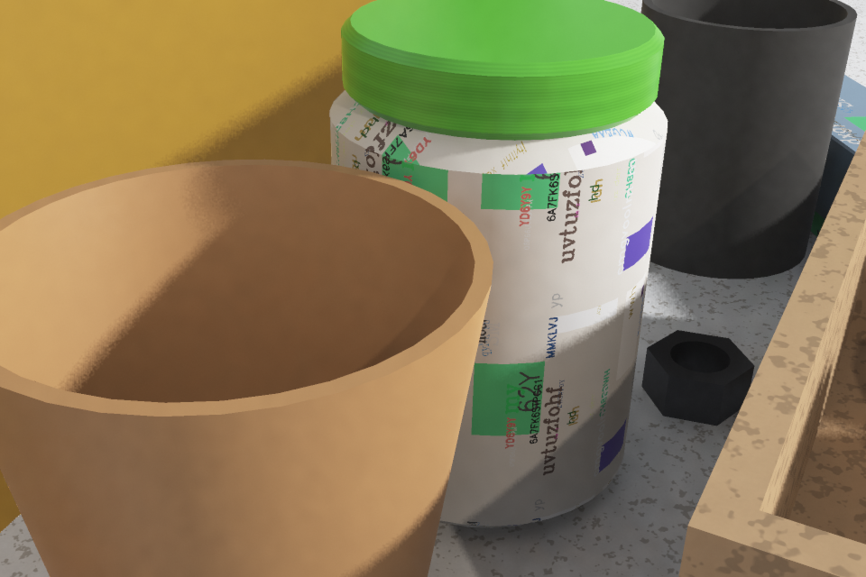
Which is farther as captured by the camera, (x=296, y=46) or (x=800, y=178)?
(x=296, y=46)

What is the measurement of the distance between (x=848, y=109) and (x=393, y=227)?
272 millimetres

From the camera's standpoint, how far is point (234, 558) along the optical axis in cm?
14.4

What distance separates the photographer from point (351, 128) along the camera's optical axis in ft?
0.68

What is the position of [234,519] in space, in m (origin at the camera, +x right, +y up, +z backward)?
(-0.027, -0.032, -0.139)

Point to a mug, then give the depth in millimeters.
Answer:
(744, 129), 328 millimeters

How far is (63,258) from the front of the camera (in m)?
0.19

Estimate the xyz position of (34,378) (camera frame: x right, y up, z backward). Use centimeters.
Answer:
(-7.1, -1.6, -18.0)

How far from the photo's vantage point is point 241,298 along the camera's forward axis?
21.0 cm

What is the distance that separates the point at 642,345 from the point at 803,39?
0.355ft

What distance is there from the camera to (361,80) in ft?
0.66

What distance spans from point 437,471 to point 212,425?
1.86 inches

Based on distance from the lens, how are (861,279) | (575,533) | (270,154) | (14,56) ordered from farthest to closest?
(270,154) > (14,56) > (861,279) > (575,533)

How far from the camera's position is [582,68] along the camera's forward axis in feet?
0.61

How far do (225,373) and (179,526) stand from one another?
0.255 feet

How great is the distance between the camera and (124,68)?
77.2 cm

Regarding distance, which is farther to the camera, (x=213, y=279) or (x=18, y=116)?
(x=18, y=116)

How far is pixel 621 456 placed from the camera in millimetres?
250
